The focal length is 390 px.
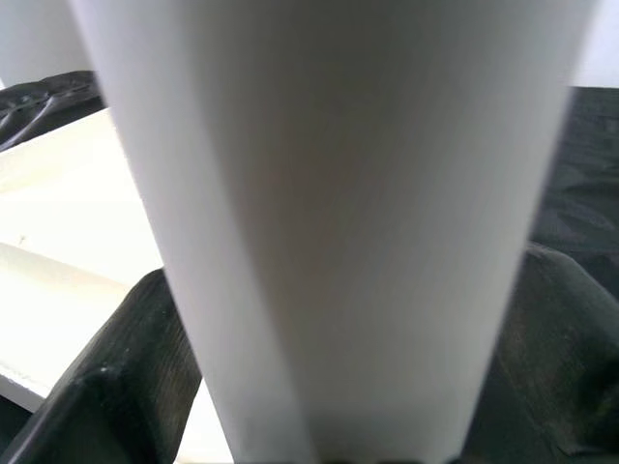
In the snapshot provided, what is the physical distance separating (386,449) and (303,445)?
0.013m

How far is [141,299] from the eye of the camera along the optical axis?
6.7 cm

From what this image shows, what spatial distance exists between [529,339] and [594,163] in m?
0.363

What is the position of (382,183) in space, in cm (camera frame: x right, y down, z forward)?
(0.9, -0.5, 4.7)

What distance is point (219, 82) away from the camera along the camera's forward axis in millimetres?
45

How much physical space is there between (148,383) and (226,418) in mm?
17

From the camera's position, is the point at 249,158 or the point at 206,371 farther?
the point at 206,371

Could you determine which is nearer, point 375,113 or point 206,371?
point 375,113

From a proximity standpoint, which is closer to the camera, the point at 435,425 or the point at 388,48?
the point at 388,48

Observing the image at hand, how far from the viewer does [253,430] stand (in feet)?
0.213

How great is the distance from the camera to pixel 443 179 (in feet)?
0.160

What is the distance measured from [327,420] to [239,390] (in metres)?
0.015

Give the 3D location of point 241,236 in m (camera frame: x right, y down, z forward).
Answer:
(-0.009, 0.002, 0.053)

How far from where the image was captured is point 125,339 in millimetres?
61

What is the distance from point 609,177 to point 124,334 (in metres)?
0.399

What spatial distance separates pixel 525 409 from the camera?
72mm

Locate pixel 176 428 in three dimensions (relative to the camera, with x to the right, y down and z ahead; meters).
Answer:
(-0.023, 0.035, 0.066)

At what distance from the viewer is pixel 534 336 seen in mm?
68

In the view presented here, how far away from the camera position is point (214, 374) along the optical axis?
0.067 m

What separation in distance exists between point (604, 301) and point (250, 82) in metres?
0.063

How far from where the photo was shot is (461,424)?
71 mm
